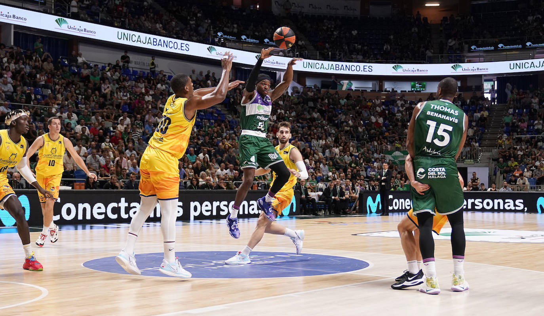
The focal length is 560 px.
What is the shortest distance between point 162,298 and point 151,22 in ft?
77.4

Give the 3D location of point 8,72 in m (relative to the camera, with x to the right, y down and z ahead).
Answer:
(-8.98, -2.92, 18.94)

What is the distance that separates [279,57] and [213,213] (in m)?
16.0

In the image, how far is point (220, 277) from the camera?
19.1 feet

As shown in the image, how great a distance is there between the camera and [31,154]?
9.29m

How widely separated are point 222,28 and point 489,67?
16508 millimetres

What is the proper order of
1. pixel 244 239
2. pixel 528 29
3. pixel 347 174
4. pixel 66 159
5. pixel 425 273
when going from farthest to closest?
pixel 528 29, pixel 347 174, pixel 66 159, pixel 244 239, pixel 425 273

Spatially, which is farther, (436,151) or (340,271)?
(340,271)

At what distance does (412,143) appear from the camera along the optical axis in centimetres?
533

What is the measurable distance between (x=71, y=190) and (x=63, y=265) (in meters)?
7.03

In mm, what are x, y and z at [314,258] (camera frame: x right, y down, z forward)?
(584, 1374, 7633)

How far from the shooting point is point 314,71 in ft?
107

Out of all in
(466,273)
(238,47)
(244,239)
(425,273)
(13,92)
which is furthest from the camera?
(238,47)

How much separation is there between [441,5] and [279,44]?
36299 millimetres

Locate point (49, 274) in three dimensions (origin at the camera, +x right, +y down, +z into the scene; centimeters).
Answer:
(-242, 127, 606)

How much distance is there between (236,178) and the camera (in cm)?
1866

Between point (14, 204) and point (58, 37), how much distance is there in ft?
67.0

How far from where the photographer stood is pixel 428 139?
5199 mm

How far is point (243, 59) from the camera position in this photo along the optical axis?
2916cm

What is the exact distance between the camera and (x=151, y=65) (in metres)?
25.8

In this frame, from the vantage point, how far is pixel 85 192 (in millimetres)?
13727

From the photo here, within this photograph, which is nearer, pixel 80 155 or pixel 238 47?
pixel 80 155
